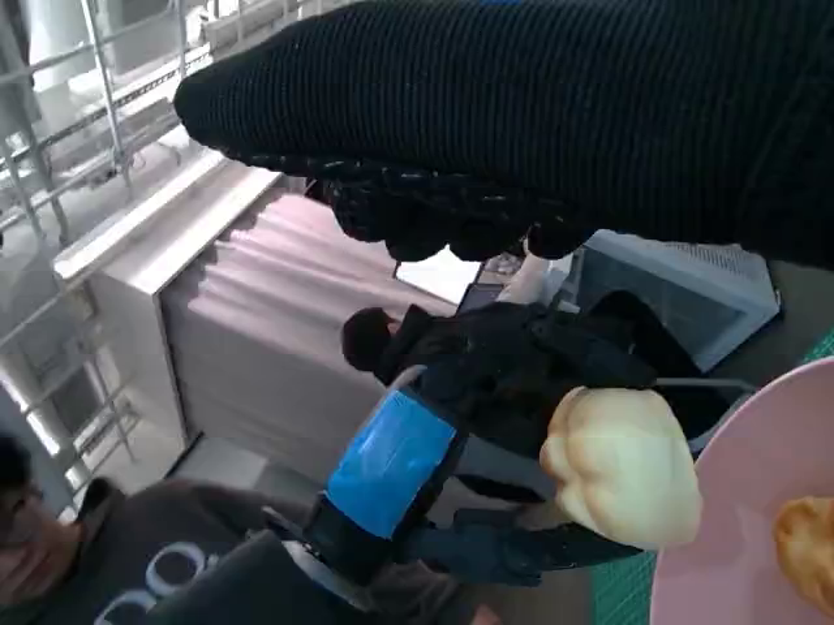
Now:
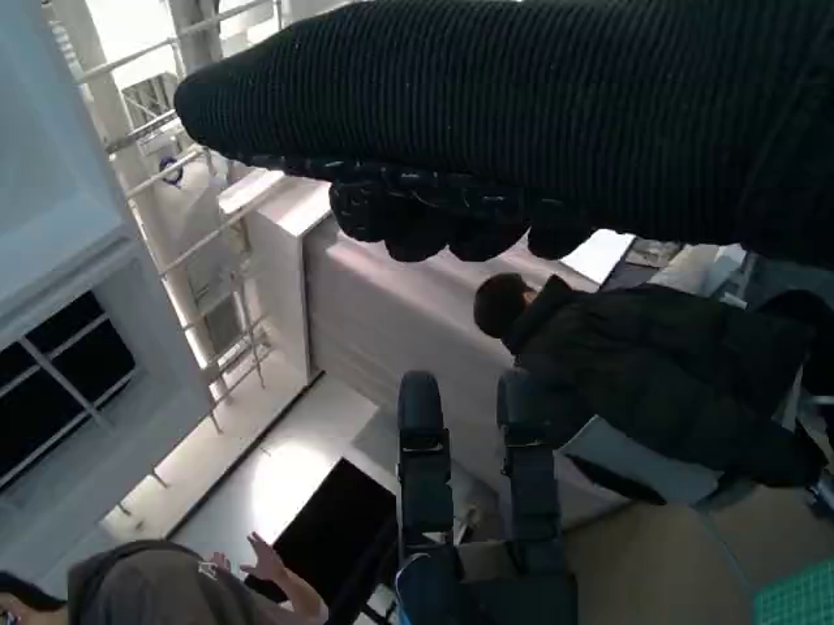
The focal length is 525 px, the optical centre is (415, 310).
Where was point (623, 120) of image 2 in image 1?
on the gripper
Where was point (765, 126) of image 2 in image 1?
on the gripper
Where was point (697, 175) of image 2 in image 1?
on the gripper
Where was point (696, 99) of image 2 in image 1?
on the gripper
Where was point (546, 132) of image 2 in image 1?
on the gripper
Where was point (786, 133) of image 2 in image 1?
on the gripper
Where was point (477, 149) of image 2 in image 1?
on the gripper
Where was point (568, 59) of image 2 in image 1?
on the gripper
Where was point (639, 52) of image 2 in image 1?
on the gripper
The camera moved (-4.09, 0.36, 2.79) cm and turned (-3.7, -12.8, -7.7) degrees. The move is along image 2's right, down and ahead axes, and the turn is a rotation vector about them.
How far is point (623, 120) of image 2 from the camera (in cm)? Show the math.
Match in image 1: it moves with the camera, so can't triangulate
Depth ≈ 6.4 cm
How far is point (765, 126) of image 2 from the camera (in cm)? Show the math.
Match in image 1: it moves with the camera, so can't triangulate
Depth ≈ 5.7 cm
